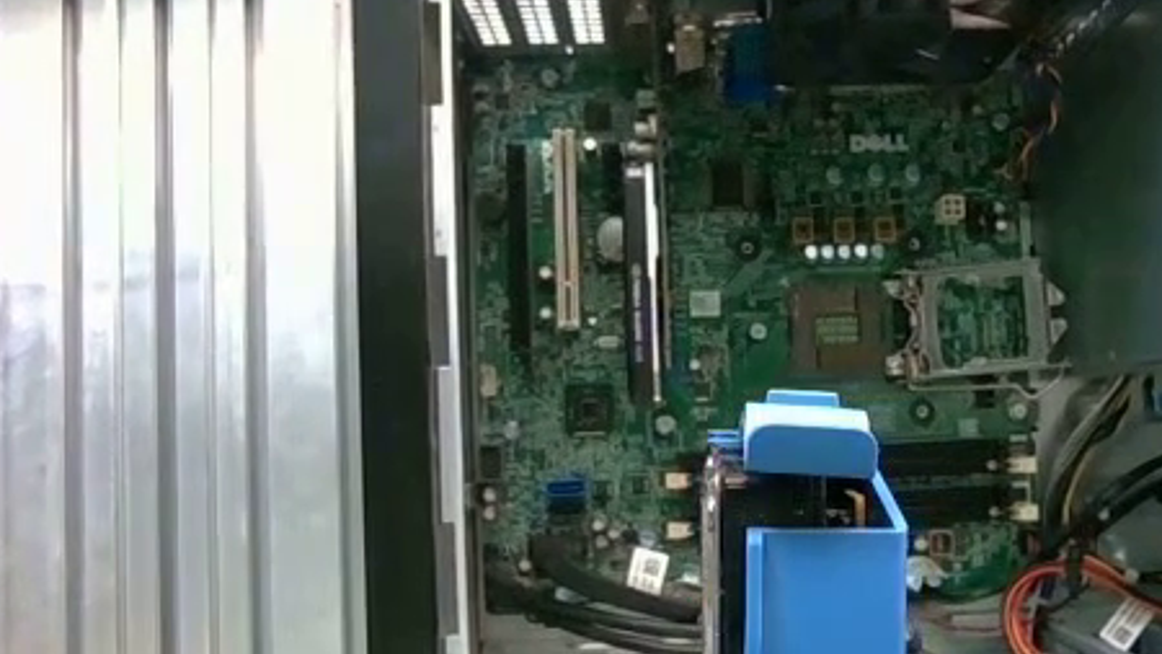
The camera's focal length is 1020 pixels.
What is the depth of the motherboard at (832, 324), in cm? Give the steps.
Real span ≈ 24.9 cm
Edge pixels: (476, 318), (1054, 328)
Span in pixels = √((1054 - 476)² + (328 - 318)²) = 578 px
Depth = focal length × real span / span in pixels = 1020 × 24.9 / 578 = 43.9 cm
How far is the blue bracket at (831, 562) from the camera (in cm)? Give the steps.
Real span ≈ 1.9 cm
Edge pixels: (748, 564), (906, 562)
Span in pixels = √((906 - 748)² + (564 - 562)²) = 158 px
Depth = focal length × real span / span in pixels = 1020 × 1.9 / 158 = 12.3 cm
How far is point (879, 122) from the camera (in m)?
0.462
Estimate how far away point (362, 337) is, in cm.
28.5
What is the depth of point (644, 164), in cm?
38.9
